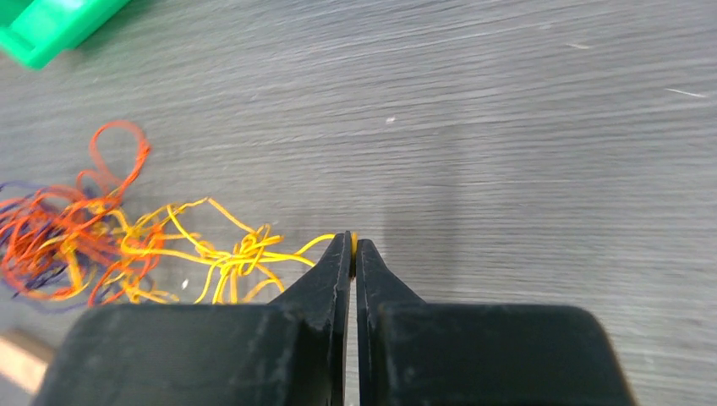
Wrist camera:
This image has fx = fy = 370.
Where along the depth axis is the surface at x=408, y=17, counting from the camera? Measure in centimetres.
roughly 20.1 cm
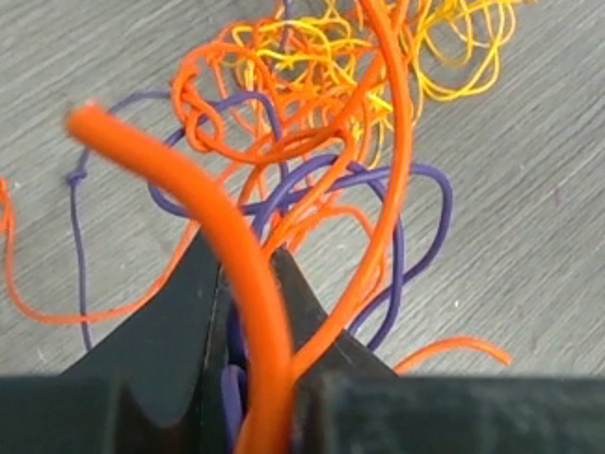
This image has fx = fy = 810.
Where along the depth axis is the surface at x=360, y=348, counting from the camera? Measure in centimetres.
roughly 9.5 cm
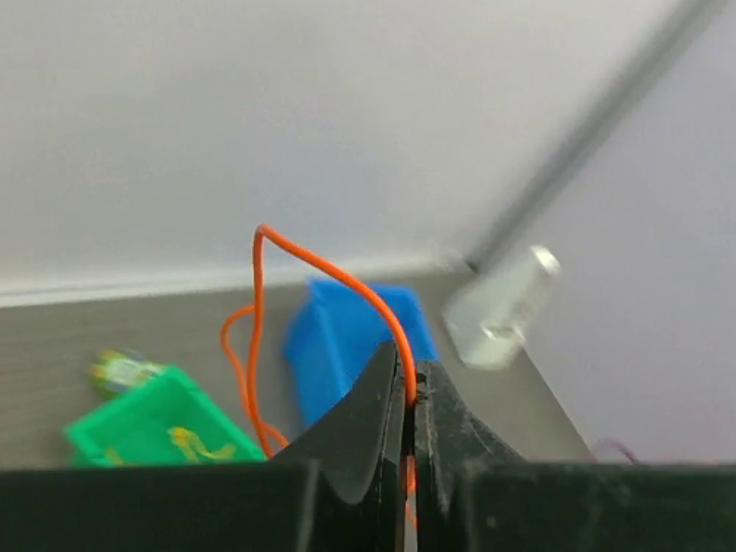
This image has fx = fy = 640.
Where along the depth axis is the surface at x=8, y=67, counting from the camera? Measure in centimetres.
roughly 53.1 cm
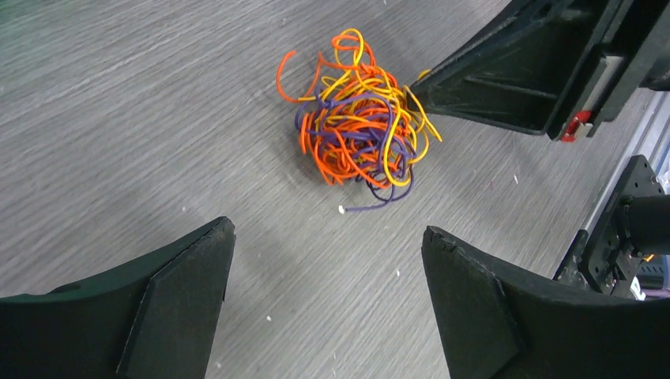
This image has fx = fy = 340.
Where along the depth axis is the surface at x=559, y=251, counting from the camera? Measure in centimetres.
roughly 33.0 cm
